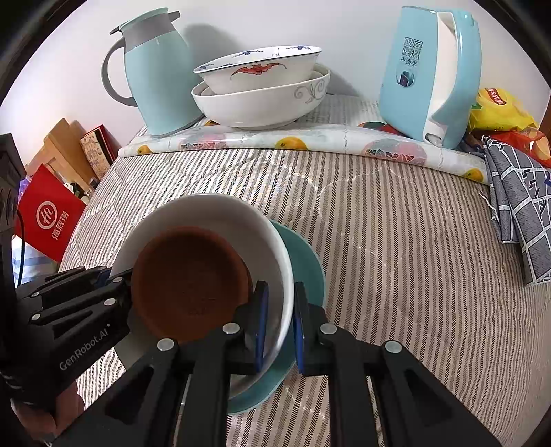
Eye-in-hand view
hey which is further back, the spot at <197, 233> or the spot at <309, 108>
the spot at <309, 108>
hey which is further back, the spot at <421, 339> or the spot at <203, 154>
the spot at <203, 154>
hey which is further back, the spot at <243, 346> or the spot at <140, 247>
the spot at <140, 247>
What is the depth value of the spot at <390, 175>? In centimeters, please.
about 21.1 cm
